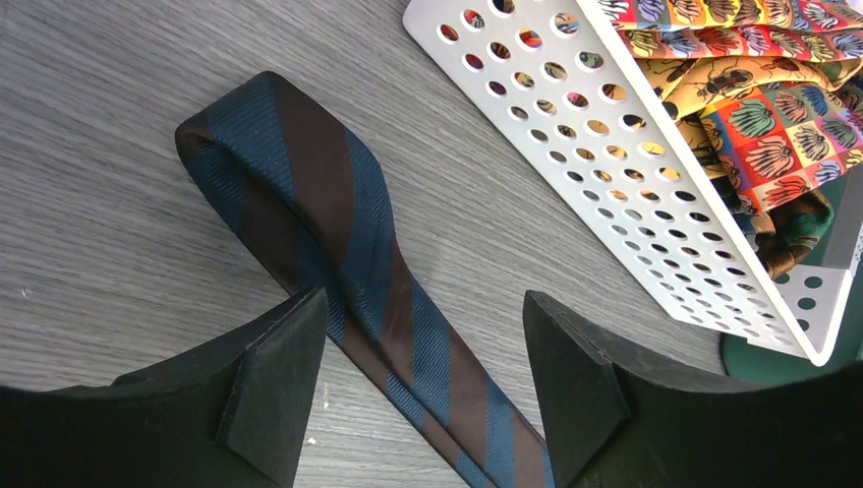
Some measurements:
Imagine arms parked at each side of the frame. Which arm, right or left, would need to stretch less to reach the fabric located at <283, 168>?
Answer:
Left
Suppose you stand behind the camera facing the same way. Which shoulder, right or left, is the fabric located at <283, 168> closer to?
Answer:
Left
